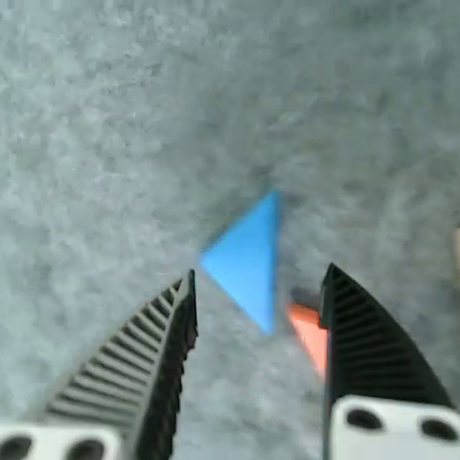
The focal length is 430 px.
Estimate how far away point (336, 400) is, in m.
0.080
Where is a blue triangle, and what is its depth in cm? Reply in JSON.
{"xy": [239, 261], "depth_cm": 14.0}
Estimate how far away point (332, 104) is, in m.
0.135
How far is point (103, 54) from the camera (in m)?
0.136
